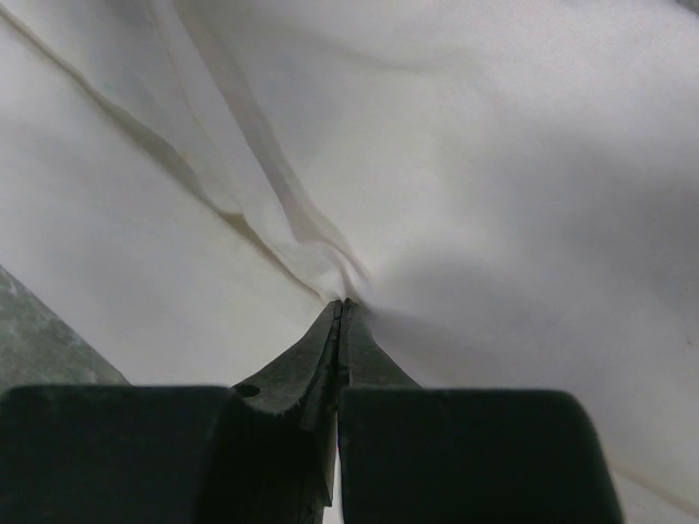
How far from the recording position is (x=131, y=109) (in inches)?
6.40

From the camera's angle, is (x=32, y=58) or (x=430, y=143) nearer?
(x=430, y=143)

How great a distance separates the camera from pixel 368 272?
14.5cm

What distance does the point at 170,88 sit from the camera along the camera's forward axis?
0.15m

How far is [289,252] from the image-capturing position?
152 millimetres

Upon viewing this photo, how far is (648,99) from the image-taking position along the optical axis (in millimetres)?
102

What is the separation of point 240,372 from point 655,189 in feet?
0.52

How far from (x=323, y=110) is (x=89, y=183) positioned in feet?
0.35

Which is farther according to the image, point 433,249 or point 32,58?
point 32,58

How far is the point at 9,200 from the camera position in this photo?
19.2 centimetres

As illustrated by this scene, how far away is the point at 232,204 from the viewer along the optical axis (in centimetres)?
15.6

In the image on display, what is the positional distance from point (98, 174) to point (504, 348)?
6.59 inches

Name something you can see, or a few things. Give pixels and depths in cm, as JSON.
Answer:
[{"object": "white fabric", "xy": [492, 163], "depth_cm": 12.1}]

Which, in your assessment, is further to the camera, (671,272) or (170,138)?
(170,138)

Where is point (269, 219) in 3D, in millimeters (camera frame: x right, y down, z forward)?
(-32, -14, 152)

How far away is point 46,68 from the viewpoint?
17.0 cm

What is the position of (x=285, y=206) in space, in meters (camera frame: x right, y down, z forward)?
(-0.025, -0.018, 0.149)

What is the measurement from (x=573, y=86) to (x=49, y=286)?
0.744 feet
